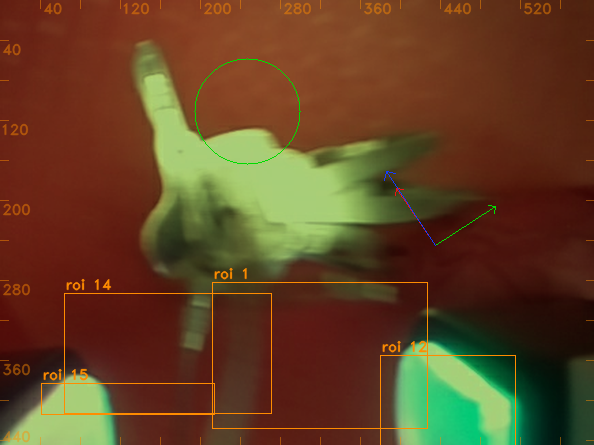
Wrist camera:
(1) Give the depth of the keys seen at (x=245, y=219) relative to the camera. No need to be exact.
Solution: 83 mm
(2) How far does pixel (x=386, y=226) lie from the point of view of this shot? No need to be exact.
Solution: 89 mm
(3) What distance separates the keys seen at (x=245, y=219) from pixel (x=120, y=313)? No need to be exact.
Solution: 37 mm
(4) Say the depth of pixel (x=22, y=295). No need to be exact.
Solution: 92 mm
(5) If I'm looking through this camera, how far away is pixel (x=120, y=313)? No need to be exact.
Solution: 94 mm
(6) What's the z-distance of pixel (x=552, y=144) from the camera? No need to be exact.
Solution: 92 mm
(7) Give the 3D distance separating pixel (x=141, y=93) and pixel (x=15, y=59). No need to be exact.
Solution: 26 mm
